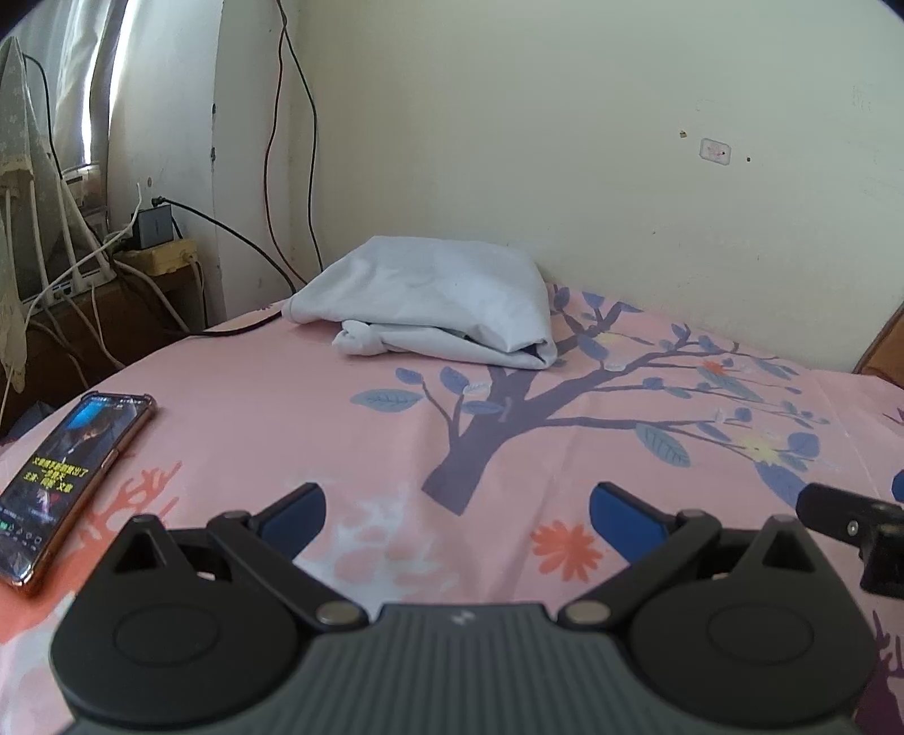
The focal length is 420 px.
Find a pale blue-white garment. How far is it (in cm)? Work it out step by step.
Location: (435, 305)
Opposite edges: (300, 289), (550, 309)
Size in pixels = sqrt((550 - 300)**2 + (309 - 289)**2) = 251 px
Actual size ~ 21.4 cm
Depth = focal length * actual size / size in pixels = 420 * 21.4 / 251 = 35.8 cm
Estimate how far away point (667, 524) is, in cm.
9.0
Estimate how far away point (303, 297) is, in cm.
33.3
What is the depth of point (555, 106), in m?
0.379
